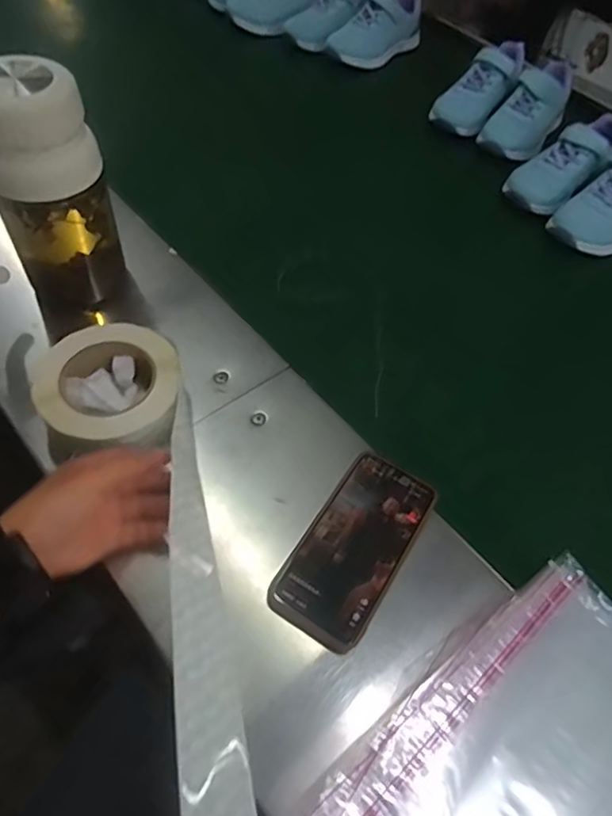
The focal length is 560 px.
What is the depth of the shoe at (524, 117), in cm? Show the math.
Edges: (567, 62), (498, 155)
Physical span parallel to the image plane ≈ 18.0 cm
Apparent span = sqrt((567 - 498)^2 + (155 - 62)^2) = 116 px
Distance = focal length * physical span / apparent span = 560 * 18.0 / 116 = 86.9 cm
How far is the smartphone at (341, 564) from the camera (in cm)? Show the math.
Edges: (406, 473), (300, 630)
Physical span parallel to the image plane ≈ 15.3 cm
Apparent span = sqrt((406 - 300)^2 + (630 - 473)^2) = 189 px
Distance = focal length * physical span / apparent span = 560 * 15.3 / 189 = 45.3 cm
